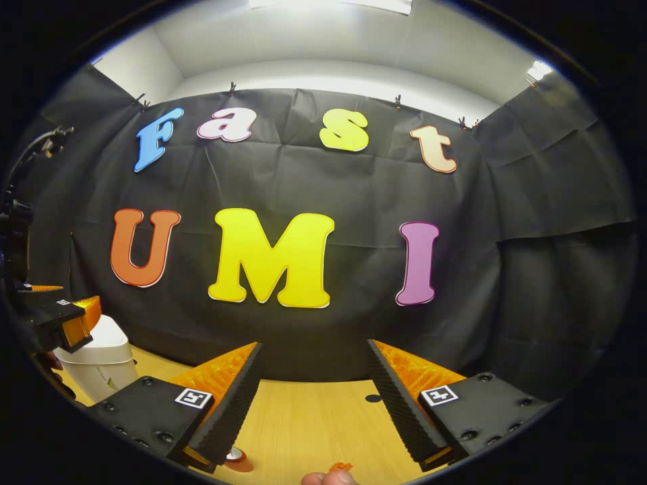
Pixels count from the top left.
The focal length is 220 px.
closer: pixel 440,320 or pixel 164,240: pixel 164,240
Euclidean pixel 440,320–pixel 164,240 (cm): 104.0
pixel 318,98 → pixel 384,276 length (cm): 92.5
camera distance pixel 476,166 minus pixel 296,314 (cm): 22.2
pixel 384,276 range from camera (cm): 67.0
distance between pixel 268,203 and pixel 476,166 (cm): 101.2
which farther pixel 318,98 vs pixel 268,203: pixel 318,98
